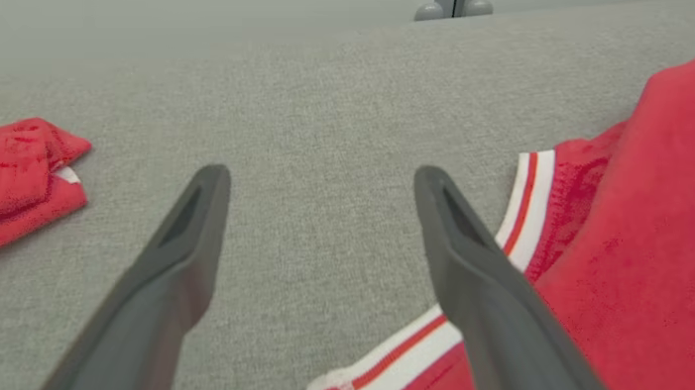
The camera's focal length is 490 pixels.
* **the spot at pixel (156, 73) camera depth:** 12.5 inches
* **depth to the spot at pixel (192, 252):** 3.2 inches
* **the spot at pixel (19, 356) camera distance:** 6.9 inches
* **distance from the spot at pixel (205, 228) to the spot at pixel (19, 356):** 5.5 inches
